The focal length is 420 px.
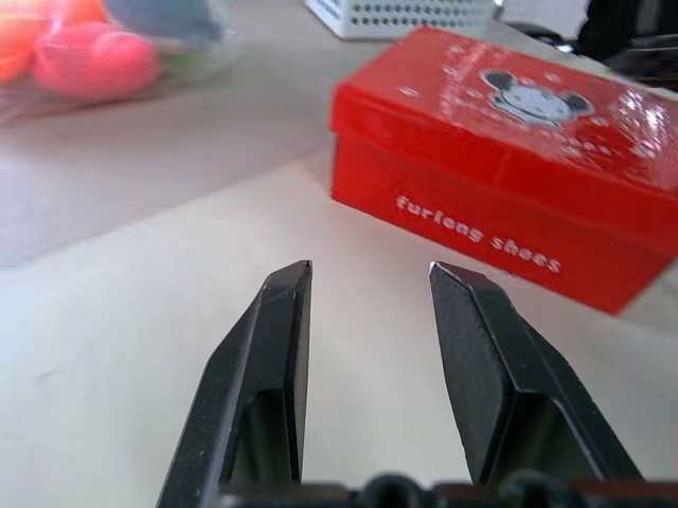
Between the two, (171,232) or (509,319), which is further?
(171,232)

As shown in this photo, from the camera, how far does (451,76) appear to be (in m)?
0.222

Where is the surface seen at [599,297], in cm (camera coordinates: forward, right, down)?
(19.6, 12.3, 2.1)

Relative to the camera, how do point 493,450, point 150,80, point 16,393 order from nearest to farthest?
point 493,450
point 16,393
point 150,80

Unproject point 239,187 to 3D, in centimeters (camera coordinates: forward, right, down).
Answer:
(22.6, -5.4, -3.6)

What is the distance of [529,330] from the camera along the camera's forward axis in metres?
0.071

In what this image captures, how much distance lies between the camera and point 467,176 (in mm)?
187

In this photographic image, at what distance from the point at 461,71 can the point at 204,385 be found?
8.81 inches

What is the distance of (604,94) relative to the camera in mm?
232

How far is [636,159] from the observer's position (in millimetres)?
179

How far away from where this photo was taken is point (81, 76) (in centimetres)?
22.9

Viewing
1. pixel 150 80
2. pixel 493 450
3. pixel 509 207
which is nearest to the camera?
pixel 493 450

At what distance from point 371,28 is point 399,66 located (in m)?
0.222

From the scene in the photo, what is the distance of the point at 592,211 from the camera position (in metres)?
0.172

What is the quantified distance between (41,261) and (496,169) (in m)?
0.198

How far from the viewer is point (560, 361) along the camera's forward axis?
0.066 meters

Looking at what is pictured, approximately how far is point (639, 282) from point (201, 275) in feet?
0.630

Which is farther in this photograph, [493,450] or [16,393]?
[16,393]

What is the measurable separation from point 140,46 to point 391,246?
18.4cm

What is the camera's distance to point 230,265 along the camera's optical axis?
18.7 centimetres

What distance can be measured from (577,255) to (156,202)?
8.04 inches

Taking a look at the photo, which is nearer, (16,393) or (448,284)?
(448,284)

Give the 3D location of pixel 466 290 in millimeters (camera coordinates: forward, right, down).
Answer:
(80, 24, 7)
